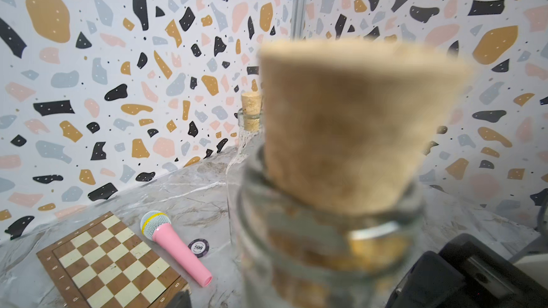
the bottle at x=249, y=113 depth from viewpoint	0.222 metres
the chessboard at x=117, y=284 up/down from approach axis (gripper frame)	0.183 metres down
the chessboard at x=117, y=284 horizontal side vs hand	Left
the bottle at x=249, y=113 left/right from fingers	0.008 metres left
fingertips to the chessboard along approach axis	0.153 metres
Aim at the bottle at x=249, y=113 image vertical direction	Up
